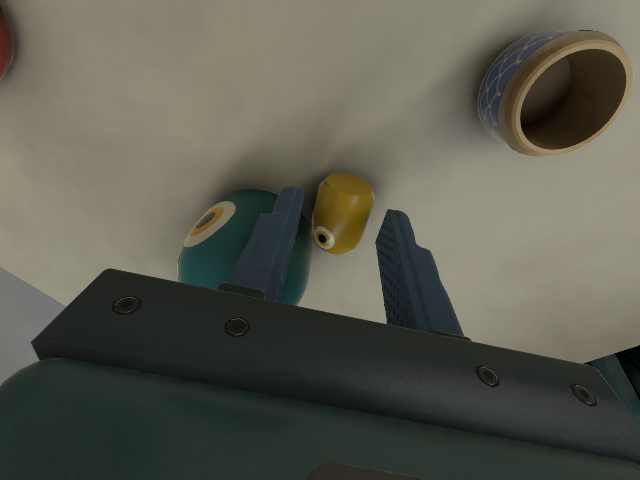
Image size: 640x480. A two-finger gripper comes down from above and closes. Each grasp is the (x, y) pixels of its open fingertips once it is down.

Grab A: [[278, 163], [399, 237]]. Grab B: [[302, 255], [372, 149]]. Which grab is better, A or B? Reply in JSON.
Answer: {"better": "A", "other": "blocked"}

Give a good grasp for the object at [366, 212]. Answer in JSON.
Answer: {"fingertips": [[307, 151], [365, 250]]}

